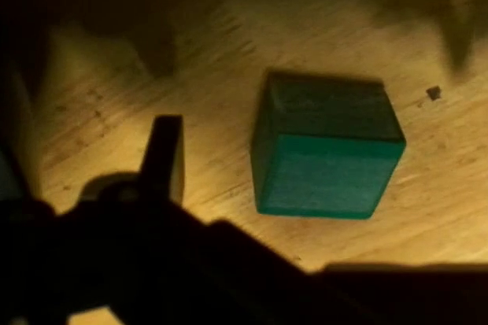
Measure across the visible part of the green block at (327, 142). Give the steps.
Real size: about 4.3 cm
Endpoints: (321, 215), (334, 78)
Size in pixels = sqrt((334 - 321)^2 + (215 - 78)^2) = 138 px
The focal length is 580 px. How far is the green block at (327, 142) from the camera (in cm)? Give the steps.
Distance = focal length * real size / size in pixels = 580 * 4.3 / 138 = 18.1 cm
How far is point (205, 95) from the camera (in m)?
0.185
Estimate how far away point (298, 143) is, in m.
0.164
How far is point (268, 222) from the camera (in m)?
0.230
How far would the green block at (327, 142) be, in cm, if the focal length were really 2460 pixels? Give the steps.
Distance = focal length * real size / size in pixels = 2460 * 4.3 / 138 = 76.7 cm
